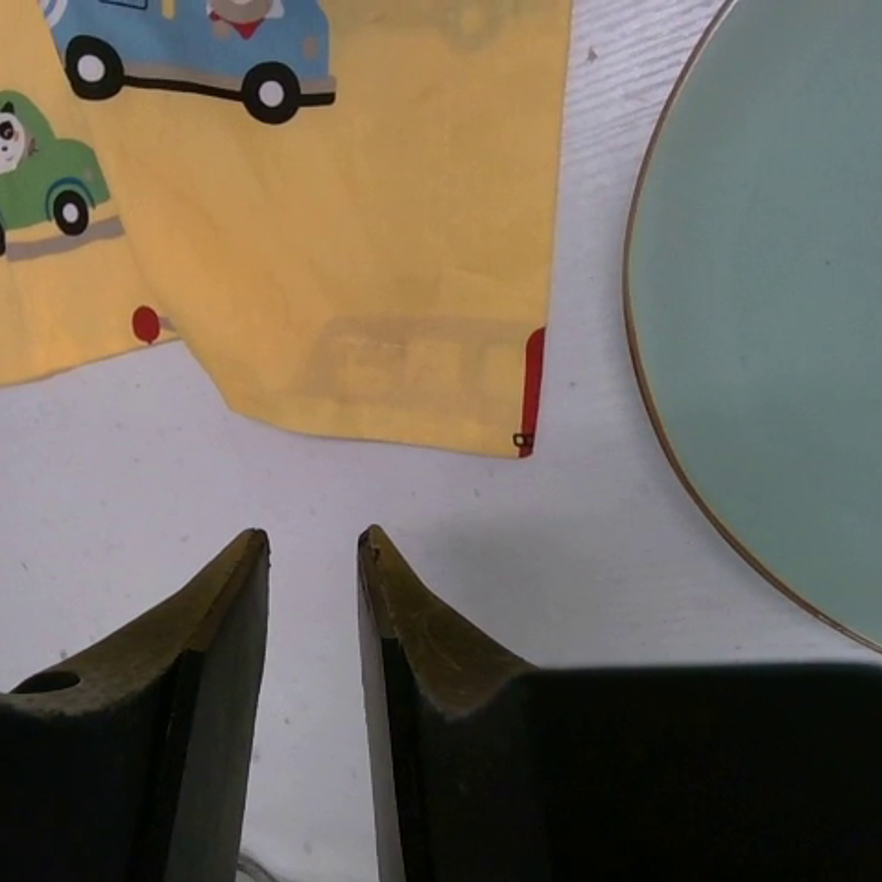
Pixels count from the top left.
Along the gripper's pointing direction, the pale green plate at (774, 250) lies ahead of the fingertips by 0.08 metres.
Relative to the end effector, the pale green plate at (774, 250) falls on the right.
